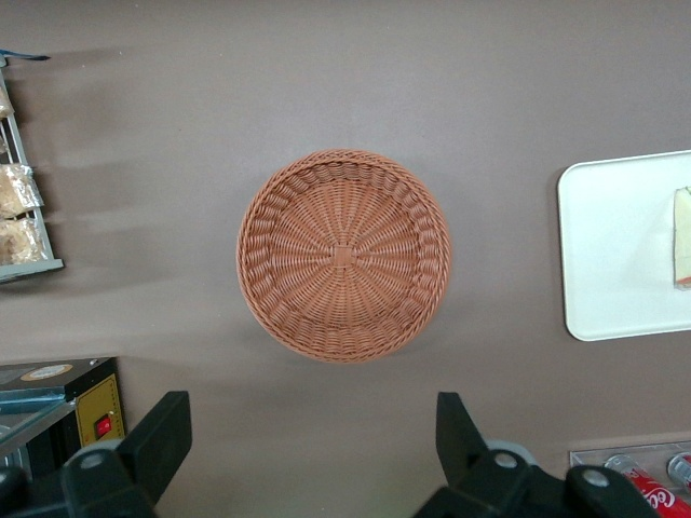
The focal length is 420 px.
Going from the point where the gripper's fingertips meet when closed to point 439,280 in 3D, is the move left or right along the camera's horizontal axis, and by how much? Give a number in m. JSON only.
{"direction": "right", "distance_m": 0.137}

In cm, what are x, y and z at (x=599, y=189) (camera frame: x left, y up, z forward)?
(-36.8, 11.0, 60.9)

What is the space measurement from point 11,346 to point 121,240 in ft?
0.812

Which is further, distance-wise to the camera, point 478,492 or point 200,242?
point 200,242

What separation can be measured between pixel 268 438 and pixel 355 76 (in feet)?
1.861

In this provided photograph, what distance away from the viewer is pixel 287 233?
0.613 m

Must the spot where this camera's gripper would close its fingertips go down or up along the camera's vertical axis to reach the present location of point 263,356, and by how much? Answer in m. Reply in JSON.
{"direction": "down", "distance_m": 0.090}

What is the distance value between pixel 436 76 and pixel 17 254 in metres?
0.653

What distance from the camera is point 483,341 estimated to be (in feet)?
2.095

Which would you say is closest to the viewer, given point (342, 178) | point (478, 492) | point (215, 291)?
point (478, 492)

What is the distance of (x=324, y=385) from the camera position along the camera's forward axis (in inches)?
25.59

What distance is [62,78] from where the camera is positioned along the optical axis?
60.7cm

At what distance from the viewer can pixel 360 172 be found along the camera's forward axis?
578mm

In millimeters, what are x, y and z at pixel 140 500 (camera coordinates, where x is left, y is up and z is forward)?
(42, -48, 85)

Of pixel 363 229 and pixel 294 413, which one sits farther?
pixel 294 413

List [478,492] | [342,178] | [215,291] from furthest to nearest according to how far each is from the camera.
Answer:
[215,291] > [342,178] > [478,492]

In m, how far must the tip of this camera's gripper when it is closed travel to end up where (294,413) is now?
0.529

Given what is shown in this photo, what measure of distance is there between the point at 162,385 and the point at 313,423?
24.4 centimetres

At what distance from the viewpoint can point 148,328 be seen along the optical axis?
0.644m

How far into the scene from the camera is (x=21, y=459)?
50.5 cm

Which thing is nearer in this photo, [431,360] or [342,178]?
[342,178]

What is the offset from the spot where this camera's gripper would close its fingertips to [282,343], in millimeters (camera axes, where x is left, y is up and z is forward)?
(80, -58, 422)

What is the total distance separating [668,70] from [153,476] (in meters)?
0.773

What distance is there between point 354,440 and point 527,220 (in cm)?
43.0

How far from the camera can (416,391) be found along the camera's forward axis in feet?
2.127

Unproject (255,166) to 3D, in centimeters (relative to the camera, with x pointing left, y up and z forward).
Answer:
(13.7, 14.4, 61.6)

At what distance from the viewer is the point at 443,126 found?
60.6 cm
